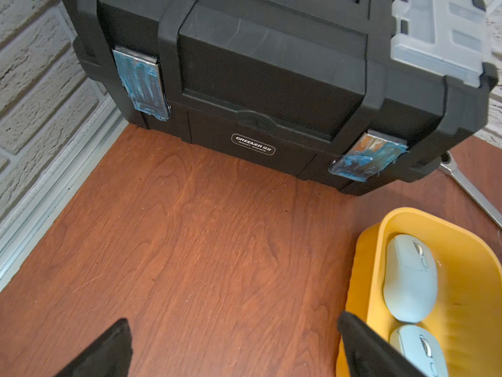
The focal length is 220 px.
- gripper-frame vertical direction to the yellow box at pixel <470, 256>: down
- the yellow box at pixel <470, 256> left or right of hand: right
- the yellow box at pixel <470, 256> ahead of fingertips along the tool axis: 16.0 cm
